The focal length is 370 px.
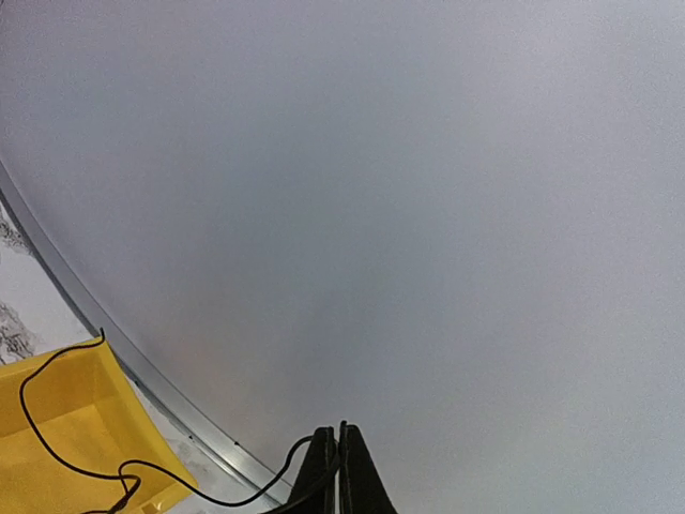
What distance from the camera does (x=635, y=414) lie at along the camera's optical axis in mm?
153

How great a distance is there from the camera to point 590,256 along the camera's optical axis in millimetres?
147

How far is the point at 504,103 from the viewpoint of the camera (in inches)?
5.67

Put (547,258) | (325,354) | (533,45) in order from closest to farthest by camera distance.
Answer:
(533,45), (547,258), (325,354)

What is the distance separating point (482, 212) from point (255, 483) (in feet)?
0.916

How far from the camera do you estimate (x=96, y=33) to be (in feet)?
0.744

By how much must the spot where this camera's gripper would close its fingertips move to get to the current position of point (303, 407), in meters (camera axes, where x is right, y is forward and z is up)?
(-0.022, 0.150, -0.055)

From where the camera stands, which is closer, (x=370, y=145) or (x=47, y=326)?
(x=370, y=145)

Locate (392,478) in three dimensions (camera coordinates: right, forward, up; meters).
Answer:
(0.043, 0.234, -0.163)

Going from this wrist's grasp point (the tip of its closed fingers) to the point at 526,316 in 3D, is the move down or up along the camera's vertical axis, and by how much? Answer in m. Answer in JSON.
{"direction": "up", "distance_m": 0.021}

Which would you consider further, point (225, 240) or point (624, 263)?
point (225, 240)

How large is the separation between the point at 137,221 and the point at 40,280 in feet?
0.504

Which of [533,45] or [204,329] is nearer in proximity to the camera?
[533,45]

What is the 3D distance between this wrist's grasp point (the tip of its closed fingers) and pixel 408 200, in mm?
118

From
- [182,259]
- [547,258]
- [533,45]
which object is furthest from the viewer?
[182,259]

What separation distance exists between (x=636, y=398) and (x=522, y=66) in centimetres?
19.0

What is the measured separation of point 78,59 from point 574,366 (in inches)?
17.10

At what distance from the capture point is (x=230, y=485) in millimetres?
252

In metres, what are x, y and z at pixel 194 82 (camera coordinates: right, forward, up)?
(-0.087, 0.203, 0.107)

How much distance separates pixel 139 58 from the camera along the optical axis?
0.704 feet

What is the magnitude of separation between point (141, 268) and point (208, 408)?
5.23 inches

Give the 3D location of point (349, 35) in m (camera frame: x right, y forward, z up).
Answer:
(0.008, 0.161, 0.108)

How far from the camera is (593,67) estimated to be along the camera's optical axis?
0.400ft

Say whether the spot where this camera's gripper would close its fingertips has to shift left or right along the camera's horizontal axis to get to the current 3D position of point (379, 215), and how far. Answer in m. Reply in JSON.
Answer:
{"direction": "right", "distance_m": 0.022}

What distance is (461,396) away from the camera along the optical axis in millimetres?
194

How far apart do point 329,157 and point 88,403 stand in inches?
10.08

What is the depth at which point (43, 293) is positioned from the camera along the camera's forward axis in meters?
0.279
